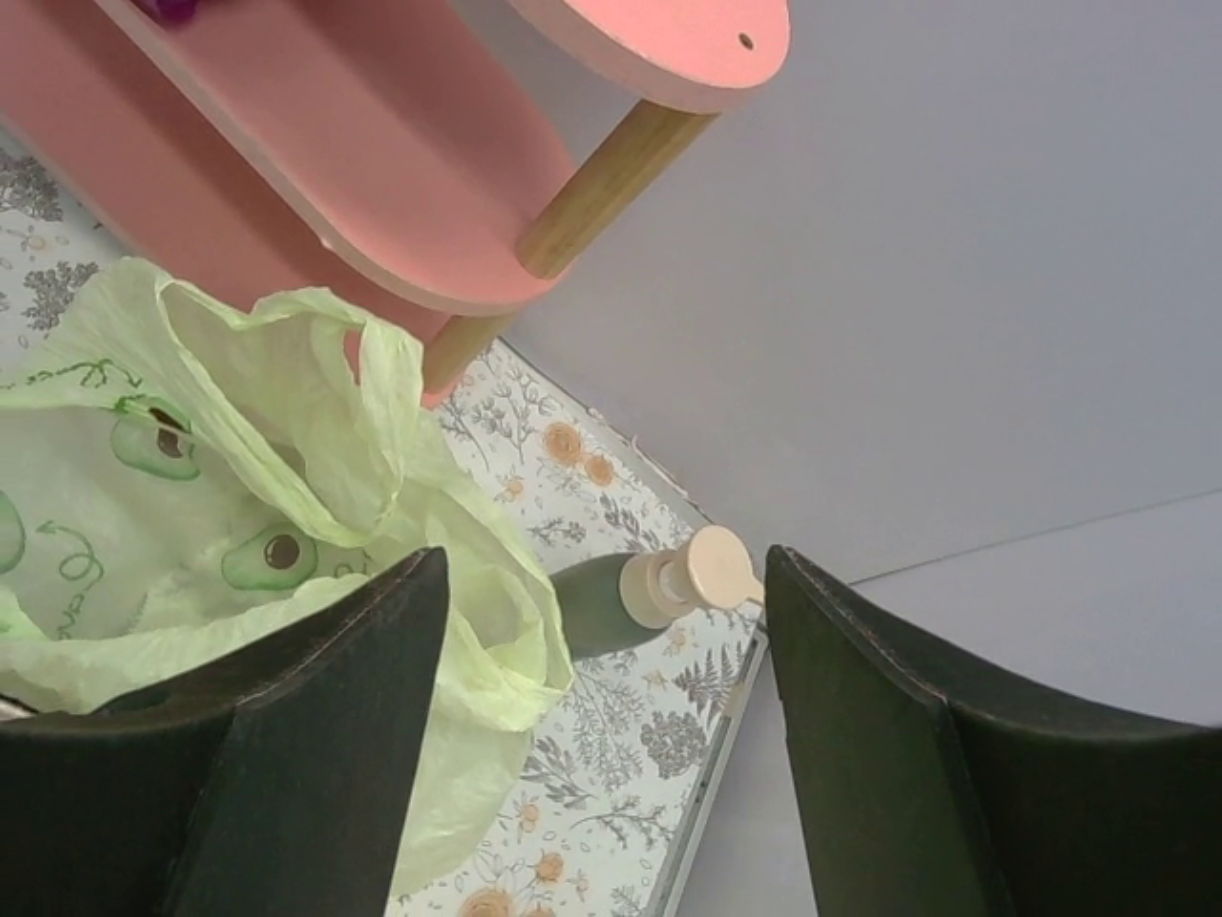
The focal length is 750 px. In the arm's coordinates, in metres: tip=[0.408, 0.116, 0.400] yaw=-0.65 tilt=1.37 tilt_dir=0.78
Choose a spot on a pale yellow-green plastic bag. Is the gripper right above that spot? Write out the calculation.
Pale yellow-green plastic bag: at (205, 482)
Spot straight below the gripper: (237, 735)
Error right in the picture ~ -0.051 m
Error up in the picture ~ 0.147 m
Picture right, in the arm's axes = (cos(yaw), sin(yaw)) = (cos(-0.65), sin(-0.65)) = (0.796, -0.605)
Picture up, in the arm's axes = (-sin(yaw), cos(yaw)) = (0.605, 0.796)
Move = error right * picture right + error up * picture up = -0.051 * (0.796, -0.605) + 0.147 * (0.605, 0.796) = (0.048, 0.148) m
Goal = tip + move = (0.408, 0.116) + (0.048, 0.148) = (0.456, 0.264) m
Length of the move = sqrt(0.048**2 + 0.148**2) = 0.156 m
Lined up (within 0.02 m)? 0.156 >= 0.02, so no
